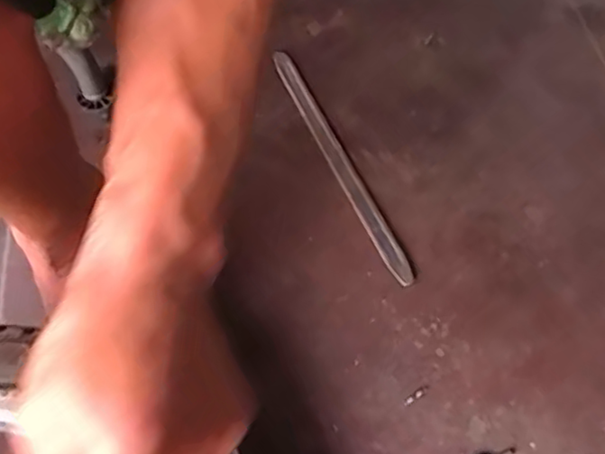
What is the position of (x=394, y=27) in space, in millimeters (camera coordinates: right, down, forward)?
(99, -214, 711)

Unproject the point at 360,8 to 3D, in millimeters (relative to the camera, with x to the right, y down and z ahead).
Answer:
(64, -239, 728)

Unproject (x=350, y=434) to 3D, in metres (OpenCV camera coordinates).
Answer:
(0.035, 0.153, 0.476)

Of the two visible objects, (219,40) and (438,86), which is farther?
(438,86)

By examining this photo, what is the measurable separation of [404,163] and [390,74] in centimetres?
11.6

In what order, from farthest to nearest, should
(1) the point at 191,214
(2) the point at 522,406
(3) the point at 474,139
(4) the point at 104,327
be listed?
(3) the point at 474,139
(2) the point at 522,406
(1) the point at 191,214
(4) the point at 104,327

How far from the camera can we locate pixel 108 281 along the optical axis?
0.808 ft

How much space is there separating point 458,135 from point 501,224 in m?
0.109

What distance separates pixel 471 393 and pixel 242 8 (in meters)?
0.341

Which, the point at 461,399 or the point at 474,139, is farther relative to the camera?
the point at 474,139

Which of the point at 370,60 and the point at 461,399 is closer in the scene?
the point at 461,399

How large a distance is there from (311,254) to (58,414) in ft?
1.129

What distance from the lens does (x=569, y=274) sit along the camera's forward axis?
21.52 inches

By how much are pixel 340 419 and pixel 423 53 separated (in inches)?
15.71

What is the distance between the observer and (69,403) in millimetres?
230

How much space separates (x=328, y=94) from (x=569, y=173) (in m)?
0.244

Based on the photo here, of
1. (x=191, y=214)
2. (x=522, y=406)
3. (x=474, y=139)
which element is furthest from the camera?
(x=474, y=139)

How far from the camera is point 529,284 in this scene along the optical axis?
1.780 ft

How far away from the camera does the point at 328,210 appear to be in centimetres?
58.5

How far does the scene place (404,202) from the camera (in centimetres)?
58.8

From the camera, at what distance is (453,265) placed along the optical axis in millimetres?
554

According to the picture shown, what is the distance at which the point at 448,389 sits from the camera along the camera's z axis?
493 millimetres

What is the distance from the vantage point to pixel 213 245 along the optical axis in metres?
0.277
